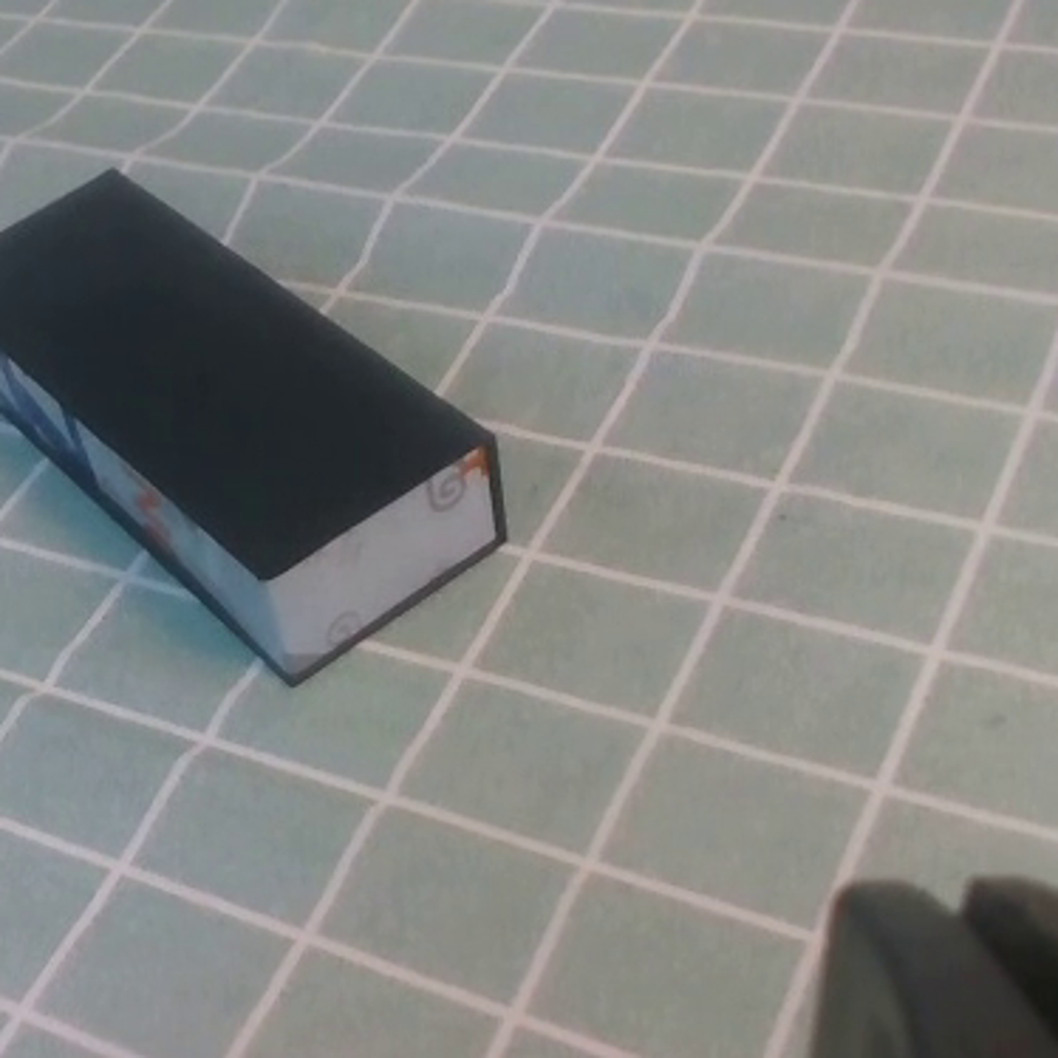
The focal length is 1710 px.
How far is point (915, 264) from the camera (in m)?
0.478
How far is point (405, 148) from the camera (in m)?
0.565
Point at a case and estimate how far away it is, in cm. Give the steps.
Position in the image: (219, 417)
Edges: (113, 516), (310, 306)
Apparent size = √((310 − 113)² + (516 − 306)²) = 288 px
Actual size ≈ 7.6 cm
Distance = focal length × actual size ÷ apparent size = 1710 × 7.6 ÷ 288 = 45.1 cm
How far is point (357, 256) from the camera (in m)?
0.530
